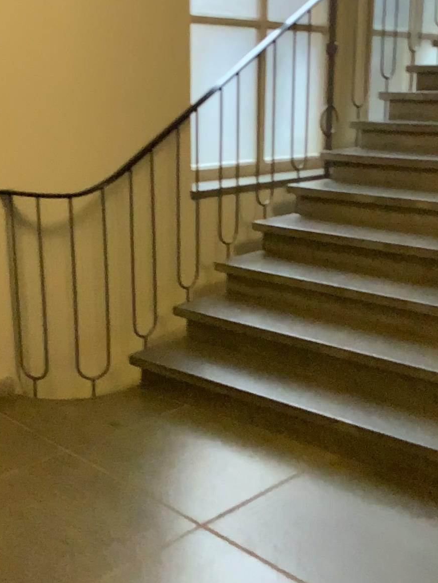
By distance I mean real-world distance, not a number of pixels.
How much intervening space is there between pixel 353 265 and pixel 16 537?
2.08 metres

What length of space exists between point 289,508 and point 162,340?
1322mm

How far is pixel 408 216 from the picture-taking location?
13.0ft

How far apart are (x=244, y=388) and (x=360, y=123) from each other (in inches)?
86.9

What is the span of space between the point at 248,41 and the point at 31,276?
1.97 meters

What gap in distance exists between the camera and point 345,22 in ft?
15.3

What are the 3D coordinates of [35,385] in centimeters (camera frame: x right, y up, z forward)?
(-82, -42, 356)

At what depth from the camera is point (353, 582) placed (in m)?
2.22

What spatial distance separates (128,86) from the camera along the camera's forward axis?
12.2 ft

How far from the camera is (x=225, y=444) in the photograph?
3074 millimetres

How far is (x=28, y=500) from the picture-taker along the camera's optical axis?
2.63 metres

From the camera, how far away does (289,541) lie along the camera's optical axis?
7.93 feet

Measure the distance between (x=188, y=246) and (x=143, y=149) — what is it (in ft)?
1.98

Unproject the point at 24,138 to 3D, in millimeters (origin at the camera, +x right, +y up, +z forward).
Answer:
(-835, 657, 3368)

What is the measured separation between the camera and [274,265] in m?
3.92

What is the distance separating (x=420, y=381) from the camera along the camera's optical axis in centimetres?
311

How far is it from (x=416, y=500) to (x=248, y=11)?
297 cm

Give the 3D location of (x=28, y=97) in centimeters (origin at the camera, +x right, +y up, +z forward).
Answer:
(-81, 83, 334)
